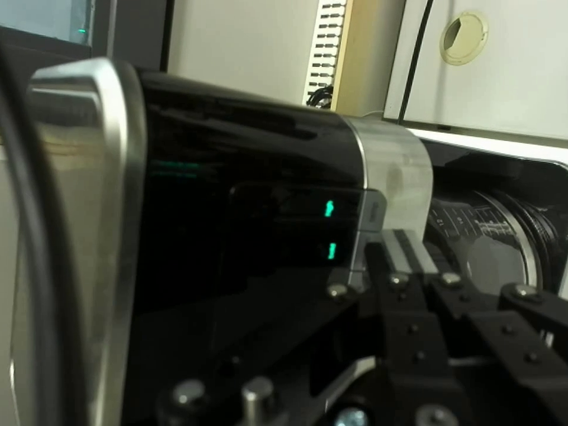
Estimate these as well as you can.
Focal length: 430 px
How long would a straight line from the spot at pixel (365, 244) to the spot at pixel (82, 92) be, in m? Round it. Roughly 0.11m.
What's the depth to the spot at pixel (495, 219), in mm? It's 309mm away.
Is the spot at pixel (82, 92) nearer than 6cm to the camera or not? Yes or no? No
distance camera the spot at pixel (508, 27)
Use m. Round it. About 0.53m from the camera.
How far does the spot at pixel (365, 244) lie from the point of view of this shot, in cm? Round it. That's 17cm.
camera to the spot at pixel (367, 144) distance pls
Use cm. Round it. Roughly 17cm.
